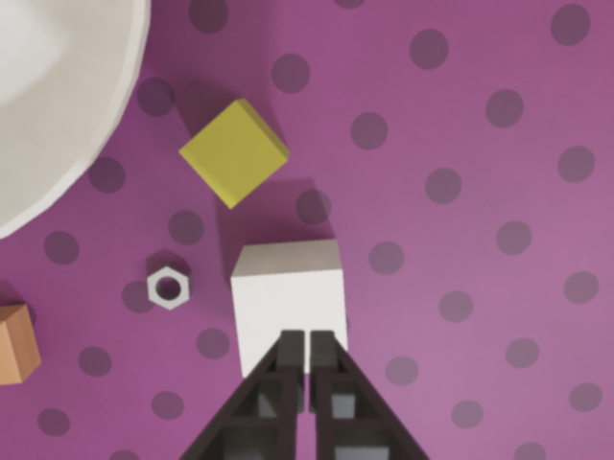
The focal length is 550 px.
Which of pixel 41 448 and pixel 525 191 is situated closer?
pixel 525 191

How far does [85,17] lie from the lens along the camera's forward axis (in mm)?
193

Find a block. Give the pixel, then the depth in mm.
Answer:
(287, 295), 189 mm

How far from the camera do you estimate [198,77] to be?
0.680 feet

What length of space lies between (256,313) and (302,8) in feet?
0.369

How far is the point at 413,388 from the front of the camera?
24.1cm

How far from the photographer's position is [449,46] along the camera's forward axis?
0.204 metres

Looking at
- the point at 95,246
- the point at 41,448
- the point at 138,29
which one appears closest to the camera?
the point at 138,29

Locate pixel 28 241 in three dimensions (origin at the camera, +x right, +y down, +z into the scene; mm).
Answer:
(-114, 5, 224)

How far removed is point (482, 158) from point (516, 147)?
0.045 feet

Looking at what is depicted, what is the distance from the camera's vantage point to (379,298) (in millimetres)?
230

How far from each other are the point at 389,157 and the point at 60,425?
7.35 inches

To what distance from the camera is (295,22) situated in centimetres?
20.2

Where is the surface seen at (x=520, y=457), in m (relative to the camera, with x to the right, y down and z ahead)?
(0.097, 0.104, 0.250)

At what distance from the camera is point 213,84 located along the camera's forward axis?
0.682 feet

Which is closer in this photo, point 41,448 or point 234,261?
point 234,261

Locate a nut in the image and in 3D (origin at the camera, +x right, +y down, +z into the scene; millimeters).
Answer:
[163, 294], at (-59, 27, 225)

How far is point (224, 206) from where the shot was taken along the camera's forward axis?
8.66 inches

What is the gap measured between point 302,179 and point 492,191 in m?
0.076
